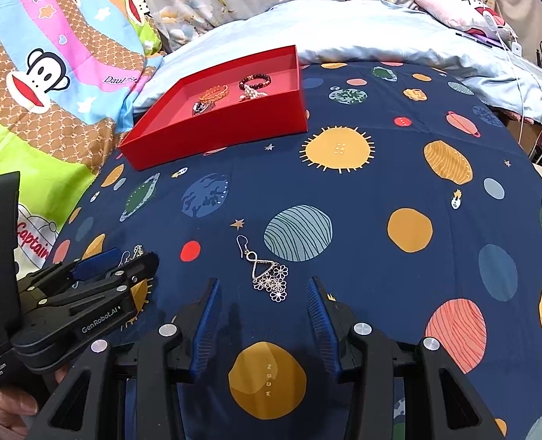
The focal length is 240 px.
What depth does the camera see pixel 255,351 at in centimetres? No need to be exact.
13 centimeters
in the picture how much farther away pixel 372,178 is than pixel 143,343
[centimetres] No need to be exact.
12 centimeters
Is pixel 92,186 at a shallower depth than pixel 349,139? Yes or no?
no
